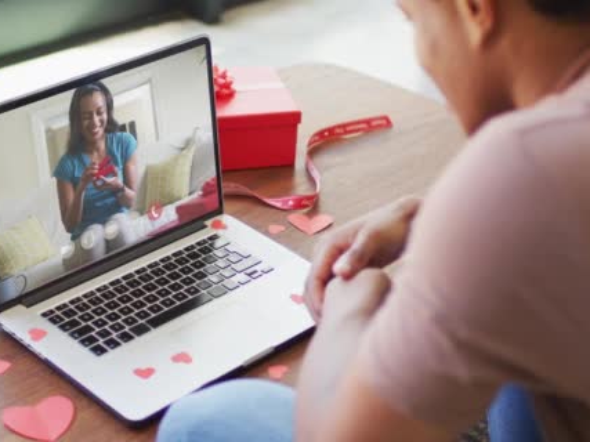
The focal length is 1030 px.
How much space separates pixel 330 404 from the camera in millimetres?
803

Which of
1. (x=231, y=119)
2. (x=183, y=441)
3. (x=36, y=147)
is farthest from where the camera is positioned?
(x=231, y=119)

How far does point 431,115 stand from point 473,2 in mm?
938

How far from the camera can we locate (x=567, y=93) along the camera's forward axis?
743 mm

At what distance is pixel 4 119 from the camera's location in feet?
3.80

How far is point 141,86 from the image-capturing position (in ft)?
4.20

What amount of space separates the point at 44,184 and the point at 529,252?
0.70 metres

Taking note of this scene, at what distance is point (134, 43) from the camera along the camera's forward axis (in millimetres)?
3412

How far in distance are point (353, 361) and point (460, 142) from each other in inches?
34.8

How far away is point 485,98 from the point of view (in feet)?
2.69

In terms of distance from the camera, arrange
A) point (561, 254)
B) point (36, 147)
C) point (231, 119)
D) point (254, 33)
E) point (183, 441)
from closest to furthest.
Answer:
point (561, 254) → point (183, 441) → point (36, 147) → point (231, 119) → point (254, 33)

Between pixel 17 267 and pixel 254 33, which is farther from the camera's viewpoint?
pixel 254 33

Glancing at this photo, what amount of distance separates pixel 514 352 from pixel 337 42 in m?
2.92

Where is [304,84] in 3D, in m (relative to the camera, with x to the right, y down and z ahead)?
(0.02, -0.24, 1.81)

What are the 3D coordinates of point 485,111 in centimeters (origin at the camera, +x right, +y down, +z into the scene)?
(15, -9, 84)

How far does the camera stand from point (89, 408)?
3.51 feet

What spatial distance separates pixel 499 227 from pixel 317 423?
0.25 meters

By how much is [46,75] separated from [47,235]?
81.2 inches

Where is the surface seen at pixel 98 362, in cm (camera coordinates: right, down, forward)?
(-21, 16, 112)

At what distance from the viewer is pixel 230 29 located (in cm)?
357

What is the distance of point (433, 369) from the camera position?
2.29 ft

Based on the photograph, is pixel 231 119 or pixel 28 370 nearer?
pixel 28 370
